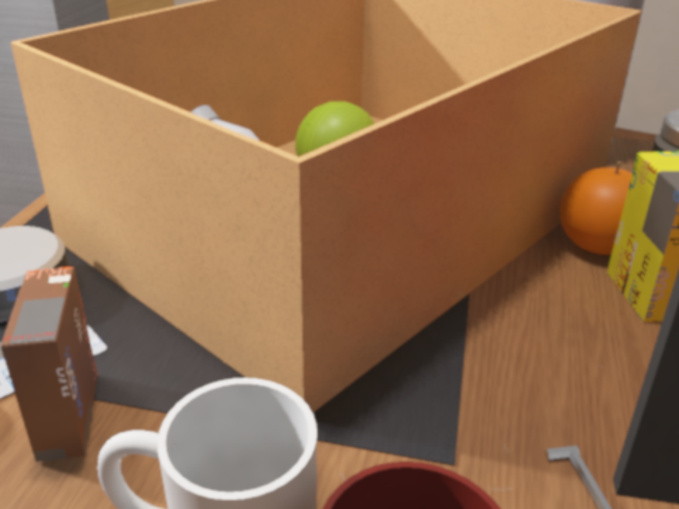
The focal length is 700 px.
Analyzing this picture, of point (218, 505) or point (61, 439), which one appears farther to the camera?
point (61, 439)

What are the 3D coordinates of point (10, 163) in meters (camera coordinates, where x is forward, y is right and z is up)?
(1.832, -0.879, 0.242)

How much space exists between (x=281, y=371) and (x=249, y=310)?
4.2 cm

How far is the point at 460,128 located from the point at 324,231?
12.4 cm

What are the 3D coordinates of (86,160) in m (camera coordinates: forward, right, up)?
(0.491, -0.181, 0.067)

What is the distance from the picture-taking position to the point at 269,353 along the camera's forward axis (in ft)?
1.386

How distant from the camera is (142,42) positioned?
57.8 cm

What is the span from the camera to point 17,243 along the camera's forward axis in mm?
521

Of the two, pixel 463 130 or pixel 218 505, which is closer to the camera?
pixel 218 505

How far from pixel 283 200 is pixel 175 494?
14.7cm

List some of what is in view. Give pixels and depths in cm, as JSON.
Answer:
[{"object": "box", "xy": [51, 363], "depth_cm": 35.8}, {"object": "hex key", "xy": [584, 474], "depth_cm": 39.0}, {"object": "mug", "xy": [229, 457], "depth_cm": 34.7}]

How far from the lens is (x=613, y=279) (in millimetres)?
553

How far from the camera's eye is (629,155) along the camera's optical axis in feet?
2.465

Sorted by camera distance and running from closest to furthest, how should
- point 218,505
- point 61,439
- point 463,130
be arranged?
point 218,505, point 61,439, point 463,130

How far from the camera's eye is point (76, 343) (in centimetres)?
39.8

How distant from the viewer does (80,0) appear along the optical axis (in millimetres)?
1658

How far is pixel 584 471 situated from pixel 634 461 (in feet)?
0.421

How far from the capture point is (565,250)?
0.591 metres
